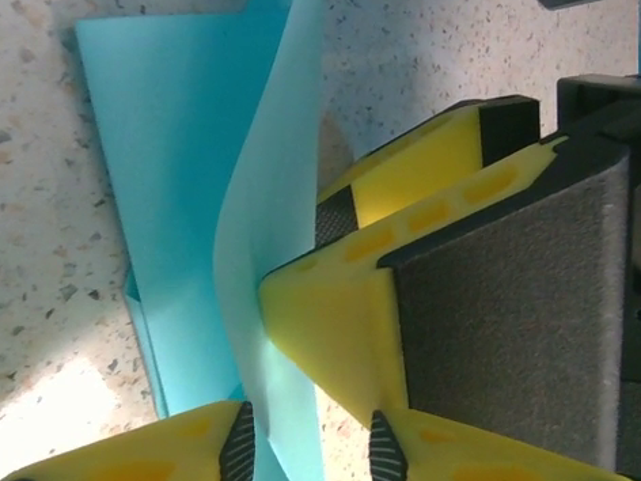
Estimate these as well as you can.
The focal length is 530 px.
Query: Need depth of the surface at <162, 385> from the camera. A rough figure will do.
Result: roughly 12 centimetres
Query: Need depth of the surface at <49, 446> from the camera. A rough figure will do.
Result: roughly 10 centimetres
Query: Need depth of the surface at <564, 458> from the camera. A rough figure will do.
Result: roughly 7 centimetres
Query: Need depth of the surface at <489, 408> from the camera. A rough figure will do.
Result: roughly 9 centimetres
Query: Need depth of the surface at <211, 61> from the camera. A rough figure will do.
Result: roughly 12 centimetres
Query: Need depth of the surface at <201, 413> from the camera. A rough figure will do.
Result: roughly 8 centimetres
